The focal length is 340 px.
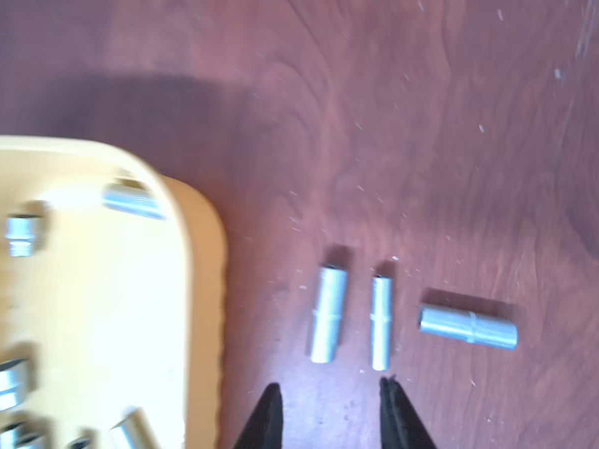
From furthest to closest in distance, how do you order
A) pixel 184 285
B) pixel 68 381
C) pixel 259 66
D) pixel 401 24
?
pixel 68 381 > pixel 259 66 > pixel 401 24 > pixel 184 285

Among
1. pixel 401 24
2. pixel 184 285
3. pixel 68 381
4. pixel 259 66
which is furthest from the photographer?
pixel 68 381

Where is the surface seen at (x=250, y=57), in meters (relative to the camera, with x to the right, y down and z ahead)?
(-0.028, -0.092, 0.202)

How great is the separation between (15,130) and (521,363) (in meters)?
0.331

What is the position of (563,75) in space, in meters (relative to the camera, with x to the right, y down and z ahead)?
(0.140, -0.074, 0.161)

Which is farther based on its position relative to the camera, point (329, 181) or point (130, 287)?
point (130, 287)

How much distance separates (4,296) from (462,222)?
0.282 meters

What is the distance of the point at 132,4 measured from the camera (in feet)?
0.712

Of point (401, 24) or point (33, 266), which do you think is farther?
point (33, 266)

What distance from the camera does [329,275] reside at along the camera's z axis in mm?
181

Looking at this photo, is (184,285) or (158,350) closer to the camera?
(184,285)

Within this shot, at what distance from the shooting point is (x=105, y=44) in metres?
0.222

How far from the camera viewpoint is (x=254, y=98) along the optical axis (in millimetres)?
202

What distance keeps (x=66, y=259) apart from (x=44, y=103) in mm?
93

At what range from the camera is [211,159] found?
0.687ft

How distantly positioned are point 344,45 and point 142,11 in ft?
0.415

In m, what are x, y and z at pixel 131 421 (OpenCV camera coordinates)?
(-0.099, 0.110, 0.221)

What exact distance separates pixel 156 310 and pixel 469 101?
0.213 m

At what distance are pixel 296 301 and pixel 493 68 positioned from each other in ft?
0.536

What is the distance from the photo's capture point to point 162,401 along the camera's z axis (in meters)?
0.217

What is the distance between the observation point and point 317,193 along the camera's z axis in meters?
0.195

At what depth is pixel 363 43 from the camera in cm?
18.6

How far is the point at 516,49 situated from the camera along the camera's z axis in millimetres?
166
